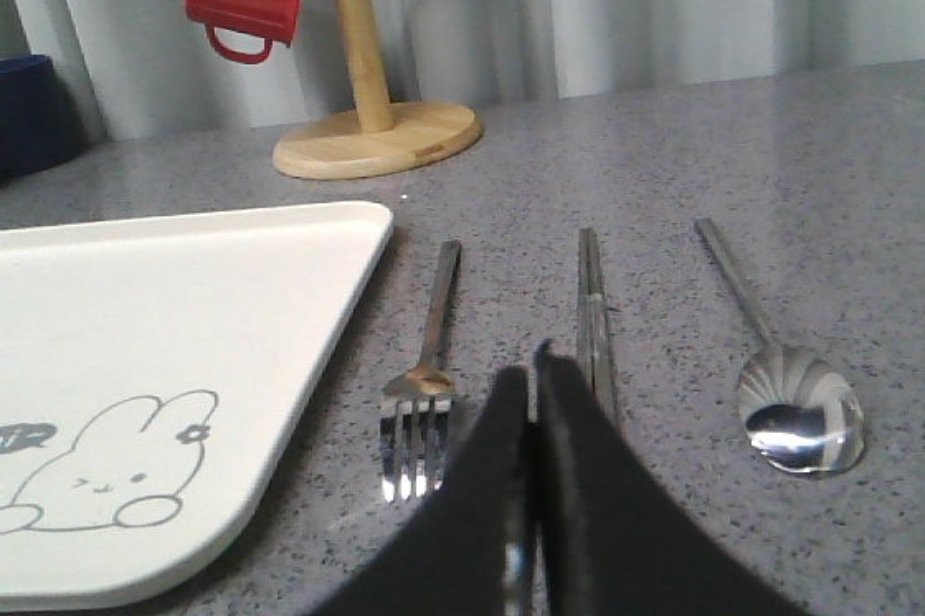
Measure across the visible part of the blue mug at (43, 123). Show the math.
Physical size ≈ 8.7 cm
Edges: (43, 55), (43, 169)
Size in pixels = 169 - 55 = 114 px
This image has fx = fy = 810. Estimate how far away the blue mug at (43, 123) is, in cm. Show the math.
Distance from the camera = focal length · physical size / size in pixels = 810 · 8.7 / 114 = 61.8 cm
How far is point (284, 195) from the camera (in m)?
0.51
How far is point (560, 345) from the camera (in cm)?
31.7
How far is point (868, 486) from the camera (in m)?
0.23
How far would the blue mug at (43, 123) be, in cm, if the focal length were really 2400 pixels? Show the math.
Distance from the camera = focal length · physical size / size in pixels = 2400 · 8.7 / 114 = 183.2 cm
